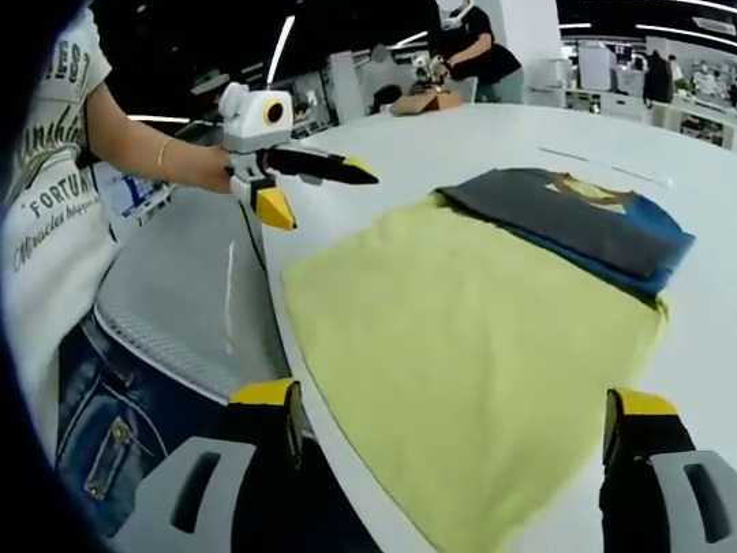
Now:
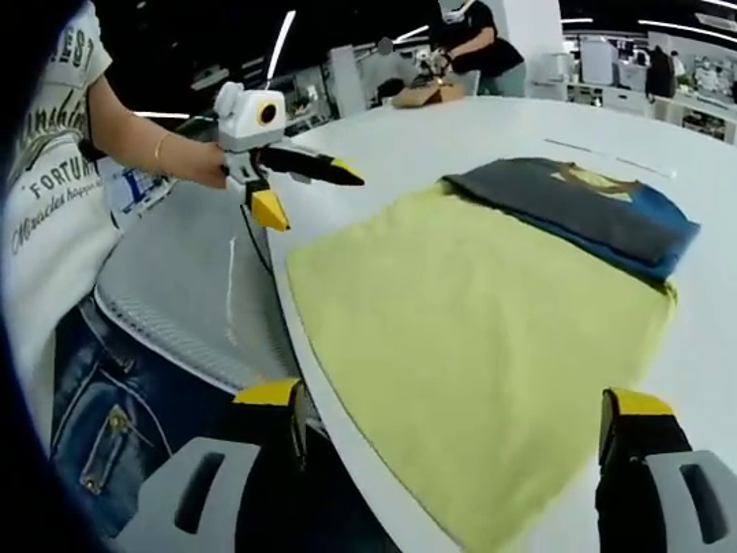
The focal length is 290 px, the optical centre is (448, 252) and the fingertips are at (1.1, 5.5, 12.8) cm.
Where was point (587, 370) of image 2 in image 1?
[576, 385]
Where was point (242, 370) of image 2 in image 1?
[237, 384]
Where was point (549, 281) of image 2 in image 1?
[538, 297]
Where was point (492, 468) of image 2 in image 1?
[476, 483]
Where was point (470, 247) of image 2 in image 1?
[461, 260]
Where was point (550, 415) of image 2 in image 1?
[538, 428]
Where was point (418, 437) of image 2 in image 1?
[405, 451]
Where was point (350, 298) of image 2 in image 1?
[342, 313]
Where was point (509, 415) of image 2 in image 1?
[494, 428]
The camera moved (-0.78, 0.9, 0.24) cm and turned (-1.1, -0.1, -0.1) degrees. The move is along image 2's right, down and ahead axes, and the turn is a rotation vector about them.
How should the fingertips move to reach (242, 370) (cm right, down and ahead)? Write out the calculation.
In image 1: (237, 384)
Lens distortion: too large to triangulate
Depth ≈ 14.6 cm
Right of the camera ≈ -13.8 cm
Down from the camera ≈ 7.9 cm
From the fingertips = (right, down, depth) - fingertips = (-13.8, 7.9, 14.6) - (1.1, 5.5, 12.8) = (-14.9, 2.4, 1.8) cm
Between the fingers? no
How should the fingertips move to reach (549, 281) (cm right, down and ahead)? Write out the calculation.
In image 1: (538, 297)
Lens distortion: small
With the camera's turn undone = (538, 297) rotated by (1.1, 0.1, 0.1) degrees = (538, 291)
Disparity in x = 538 - 549 = -11 px
Pixels from centre = 538 - 448 = 90 px
Depth = (focal length · move right - pixels from centre · move ahead) / disparity = (290 · (-0.78) - 90 · 0.24) / (-11) = (-226.2 - 21.6) / (-11) = -247.8 / (-11) = 22.5 cm
Right of the camera ≈ 8.2 cm
Down from the camera ≈ 2.4 cm
From the fingertips = (right, down, depth) - fingertips = (8.2, 2.4, 22.5) - (1.1, 5.5, 12.8) = (7.1, -3.1, 9.7) cm
Between the fingers? no
